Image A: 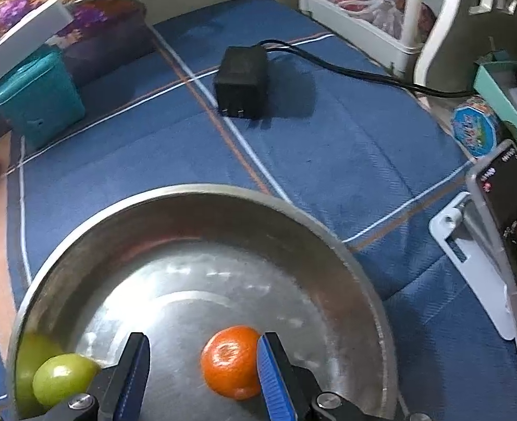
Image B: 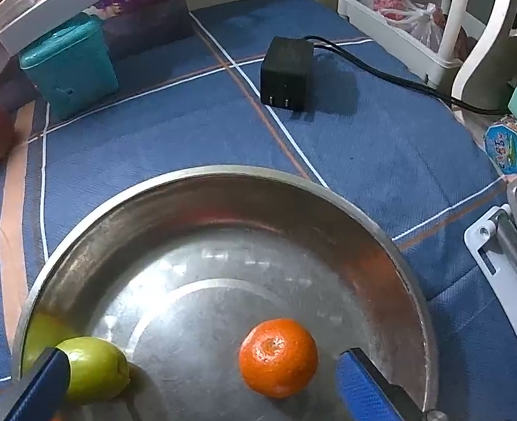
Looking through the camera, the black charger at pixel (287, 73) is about 24.1 cm away.
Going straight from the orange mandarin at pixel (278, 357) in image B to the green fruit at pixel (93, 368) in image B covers 9.3 cm.
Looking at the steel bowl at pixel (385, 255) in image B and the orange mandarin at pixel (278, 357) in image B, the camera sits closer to the orange mandarin.
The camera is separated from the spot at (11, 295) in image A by 19.4 cm.
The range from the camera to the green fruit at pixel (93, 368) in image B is 13.0 cm.
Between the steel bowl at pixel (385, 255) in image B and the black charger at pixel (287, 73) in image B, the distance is 15.8 cm.
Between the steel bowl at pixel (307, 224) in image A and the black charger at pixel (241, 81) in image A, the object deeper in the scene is the black charger.
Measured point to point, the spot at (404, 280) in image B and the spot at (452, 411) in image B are 9.9 cm apart.
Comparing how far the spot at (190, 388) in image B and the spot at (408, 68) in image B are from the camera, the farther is the spot at (408, 68) in image B.
